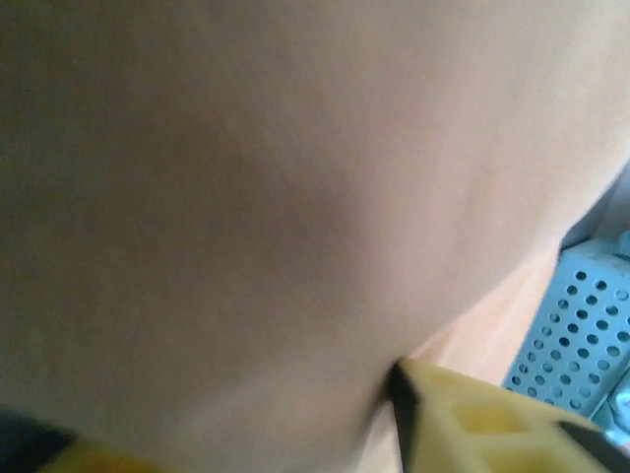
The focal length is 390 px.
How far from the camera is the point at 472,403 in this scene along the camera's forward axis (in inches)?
2.84

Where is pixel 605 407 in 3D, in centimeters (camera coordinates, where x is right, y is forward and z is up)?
(24.6, 31.9, -14.1)

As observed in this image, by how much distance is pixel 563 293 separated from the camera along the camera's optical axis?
341 millimetres

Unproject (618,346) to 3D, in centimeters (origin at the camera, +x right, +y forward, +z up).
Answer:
(25.2, 31.3, -8.9)

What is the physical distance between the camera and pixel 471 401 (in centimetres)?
7.2

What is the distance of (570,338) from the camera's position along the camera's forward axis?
338 millimetres

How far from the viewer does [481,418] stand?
7.3 centimetres

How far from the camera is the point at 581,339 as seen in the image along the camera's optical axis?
33.2cm

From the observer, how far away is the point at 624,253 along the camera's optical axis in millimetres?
370

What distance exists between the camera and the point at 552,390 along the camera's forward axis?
35.0 centimetres

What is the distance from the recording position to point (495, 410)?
0.072 meters

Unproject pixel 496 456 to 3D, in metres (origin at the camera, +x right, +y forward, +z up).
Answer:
(0.030, 0.061, -0.035)
